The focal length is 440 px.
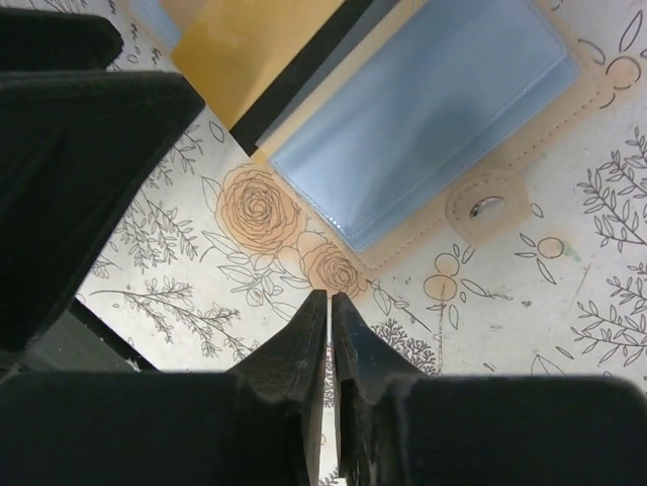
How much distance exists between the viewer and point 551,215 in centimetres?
14.9

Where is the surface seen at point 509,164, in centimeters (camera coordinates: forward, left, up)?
(14.6, -6.3, 2.6)

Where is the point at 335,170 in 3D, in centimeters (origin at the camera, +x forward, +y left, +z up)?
(16.1, -0.4, 2.7)

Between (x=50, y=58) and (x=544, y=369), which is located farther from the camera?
(x=544, y=369)

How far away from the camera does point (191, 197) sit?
0.631 ft

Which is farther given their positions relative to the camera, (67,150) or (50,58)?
(50,58)

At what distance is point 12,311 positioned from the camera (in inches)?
4.20

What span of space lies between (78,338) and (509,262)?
0.228m

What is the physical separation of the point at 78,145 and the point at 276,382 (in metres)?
0.073

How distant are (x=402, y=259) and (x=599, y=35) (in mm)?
96

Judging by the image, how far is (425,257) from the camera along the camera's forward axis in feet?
0.552

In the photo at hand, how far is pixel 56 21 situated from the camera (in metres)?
0.140

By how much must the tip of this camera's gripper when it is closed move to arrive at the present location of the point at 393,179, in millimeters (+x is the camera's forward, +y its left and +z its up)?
(7, -23, 43)

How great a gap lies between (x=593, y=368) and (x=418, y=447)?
166 millimetres

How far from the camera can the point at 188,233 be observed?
199 mm

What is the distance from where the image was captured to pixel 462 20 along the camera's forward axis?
12.9 centimetres

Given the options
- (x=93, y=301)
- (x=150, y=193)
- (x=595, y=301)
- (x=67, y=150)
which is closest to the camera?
(x=67, y=150)

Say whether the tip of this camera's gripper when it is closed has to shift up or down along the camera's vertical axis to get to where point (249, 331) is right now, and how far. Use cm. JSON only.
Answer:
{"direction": "down", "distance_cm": 2.2}

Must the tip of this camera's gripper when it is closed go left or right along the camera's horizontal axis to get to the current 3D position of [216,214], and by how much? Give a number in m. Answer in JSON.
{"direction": "left", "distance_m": 0.048}

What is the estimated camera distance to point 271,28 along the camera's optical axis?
149mm

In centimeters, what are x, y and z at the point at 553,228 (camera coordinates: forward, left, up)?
(15.1, -8.0, 0.5)

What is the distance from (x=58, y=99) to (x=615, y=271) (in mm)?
172

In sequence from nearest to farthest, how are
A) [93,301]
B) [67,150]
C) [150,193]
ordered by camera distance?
[67,150], [150,193], [93,301]

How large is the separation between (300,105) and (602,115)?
0.098 metres

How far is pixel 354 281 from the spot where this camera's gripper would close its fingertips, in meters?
0.034

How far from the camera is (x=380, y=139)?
0.151 m

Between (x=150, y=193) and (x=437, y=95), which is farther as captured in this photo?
(x=150, y=193)
